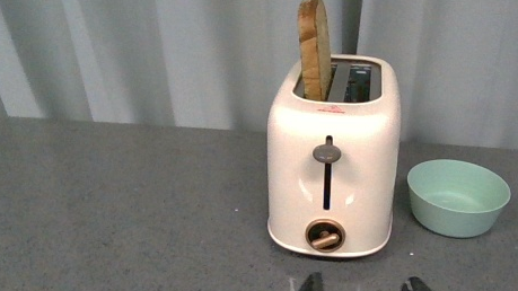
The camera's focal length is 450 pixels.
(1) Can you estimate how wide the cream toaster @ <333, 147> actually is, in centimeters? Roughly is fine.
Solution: Close to 12 cm.
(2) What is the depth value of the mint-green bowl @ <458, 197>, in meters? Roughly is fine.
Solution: Approximately 0.59 m.
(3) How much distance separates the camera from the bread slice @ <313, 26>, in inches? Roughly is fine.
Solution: About 17 in.
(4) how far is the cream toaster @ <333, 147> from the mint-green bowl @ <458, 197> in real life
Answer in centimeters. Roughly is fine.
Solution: It comes to 27 cm.
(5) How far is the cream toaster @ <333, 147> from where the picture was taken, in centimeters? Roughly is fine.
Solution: Depth: 38 cm.
